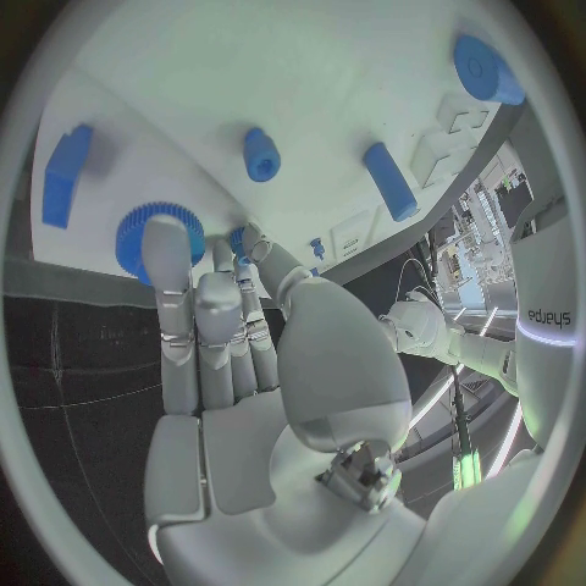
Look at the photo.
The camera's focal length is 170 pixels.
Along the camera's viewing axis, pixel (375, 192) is 141 mm out.
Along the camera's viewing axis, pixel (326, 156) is 76 mm out.
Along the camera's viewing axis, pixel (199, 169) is 66 mm out.
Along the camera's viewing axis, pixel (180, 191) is 71 mm out.
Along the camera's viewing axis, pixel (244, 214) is 111 mm out.
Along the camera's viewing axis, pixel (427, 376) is 1124 mm out.
